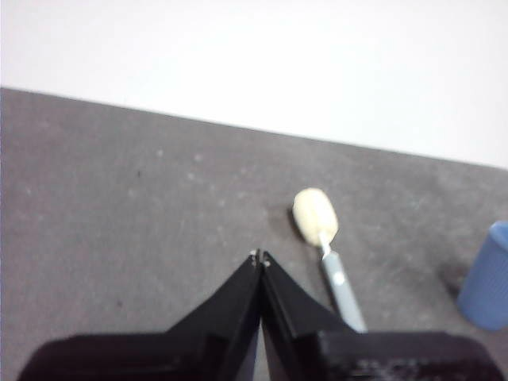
**Measuring the gap starting at the brush near x=321, y=239 and ending at the gripper, which direction would the ruler point, from the camera's view, right or left?**
left

**With pixel x increasing to the right, is the cup near x=489, y=278's x-coordinate minus the image centre's x negative or positive?**
positive

**For the slowest grab of the cup near x=489, y=278, should the gripper parked at the left or right edge of the picture be used?**
left

**Should an alarm that triggers when the brush near x=321, y=239 is left of the gripper in the camera view stay silent?**
yes

